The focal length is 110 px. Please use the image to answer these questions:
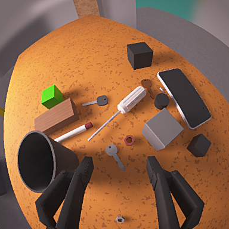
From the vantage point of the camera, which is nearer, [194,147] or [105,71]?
[194,147]

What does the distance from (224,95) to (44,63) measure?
2.144 meters

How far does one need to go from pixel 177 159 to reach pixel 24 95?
0.465m

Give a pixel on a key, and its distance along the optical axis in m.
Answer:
(114,153), 0.174 m

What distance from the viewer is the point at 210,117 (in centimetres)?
16.3

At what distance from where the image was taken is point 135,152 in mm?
173

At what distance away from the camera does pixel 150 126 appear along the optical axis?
134mm

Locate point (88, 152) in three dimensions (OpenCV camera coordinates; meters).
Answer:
(-0.047, 0.069, 0.183)

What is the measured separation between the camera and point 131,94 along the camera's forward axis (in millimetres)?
193

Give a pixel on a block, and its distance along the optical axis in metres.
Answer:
[161, 129], 0.130 metres

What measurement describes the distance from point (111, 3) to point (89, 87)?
1701 mm

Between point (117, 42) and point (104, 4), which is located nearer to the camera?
point (117, 42)

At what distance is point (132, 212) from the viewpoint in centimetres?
13.0

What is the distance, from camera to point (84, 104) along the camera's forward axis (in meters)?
0.222

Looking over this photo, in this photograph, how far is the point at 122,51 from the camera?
284mm

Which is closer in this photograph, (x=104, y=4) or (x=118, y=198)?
(x=118, y=198)

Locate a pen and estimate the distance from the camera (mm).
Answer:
(75, 132), 192 mm

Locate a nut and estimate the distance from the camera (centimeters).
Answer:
[129,137], 17.9 centimeters

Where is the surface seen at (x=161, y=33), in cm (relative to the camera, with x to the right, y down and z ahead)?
(105.6, -191.1, 186.6)

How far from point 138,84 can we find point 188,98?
0.372 ft

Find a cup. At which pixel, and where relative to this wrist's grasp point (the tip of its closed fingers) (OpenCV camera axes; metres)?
(41, 160), offset (-0.136, 0.023, 0.032)

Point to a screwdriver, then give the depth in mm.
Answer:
(126, 105), 186 mm

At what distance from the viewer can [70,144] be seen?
0.637 ft
